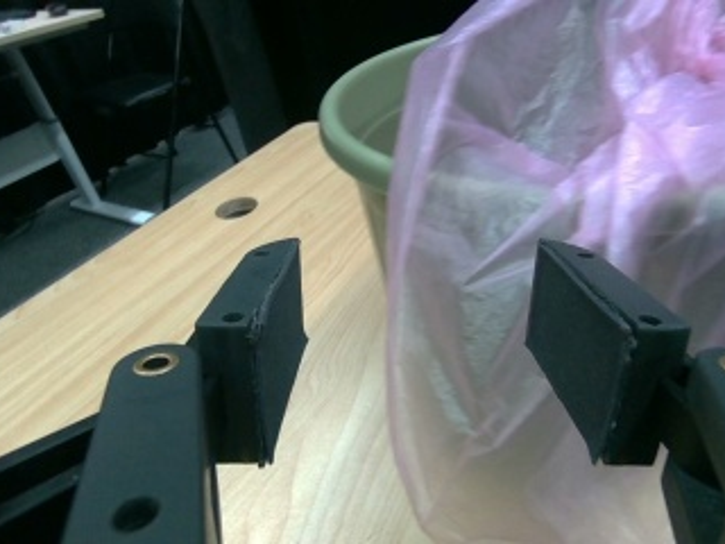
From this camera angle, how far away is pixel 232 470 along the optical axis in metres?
0.302

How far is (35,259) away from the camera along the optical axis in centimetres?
186.8

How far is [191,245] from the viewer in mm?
521

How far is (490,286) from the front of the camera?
133mm

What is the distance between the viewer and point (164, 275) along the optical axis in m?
0.485

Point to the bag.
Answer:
(621, 146)

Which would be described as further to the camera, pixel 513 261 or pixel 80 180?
pixel 80 180

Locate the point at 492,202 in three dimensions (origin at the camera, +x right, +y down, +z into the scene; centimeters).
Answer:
(3.6, -1.9, 13.6)

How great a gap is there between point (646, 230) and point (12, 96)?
2.392 m

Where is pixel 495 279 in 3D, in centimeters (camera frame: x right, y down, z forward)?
(3.6, 0.2, 13.3)

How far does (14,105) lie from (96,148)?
362 mm

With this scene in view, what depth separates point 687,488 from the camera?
6.4 cm

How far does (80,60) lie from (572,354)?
2561 millimetres

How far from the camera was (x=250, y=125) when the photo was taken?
166.5 cm

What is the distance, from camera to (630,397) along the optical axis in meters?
0.073

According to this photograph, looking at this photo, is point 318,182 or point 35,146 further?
point 35,146

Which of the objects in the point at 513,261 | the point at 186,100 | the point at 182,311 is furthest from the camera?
the point at 186,100

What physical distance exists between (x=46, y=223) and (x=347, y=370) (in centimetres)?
219.4
